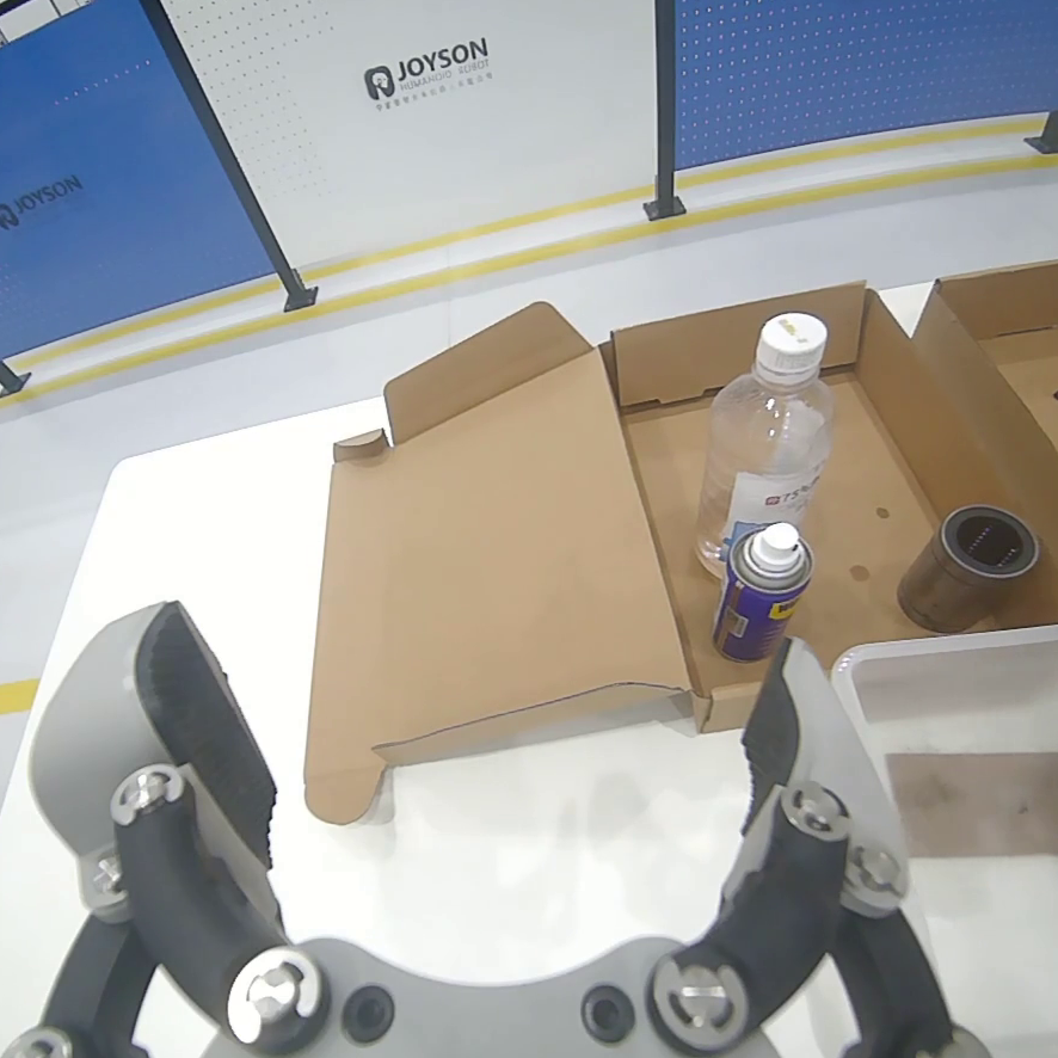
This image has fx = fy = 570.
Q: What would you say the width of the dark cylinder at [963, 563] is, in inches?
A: About 2 inches across.
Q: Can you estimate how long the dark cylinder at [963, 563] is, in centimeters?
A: 8 centimeters.
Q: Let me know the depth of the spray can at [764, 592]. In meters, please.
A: About 0.31 meters from the camera.
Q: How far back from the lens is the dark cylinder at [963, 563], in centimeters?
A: 31 centimeters or so.
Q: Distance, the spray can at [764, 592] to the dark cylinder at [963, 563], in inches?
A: That's roughly 5 inches.
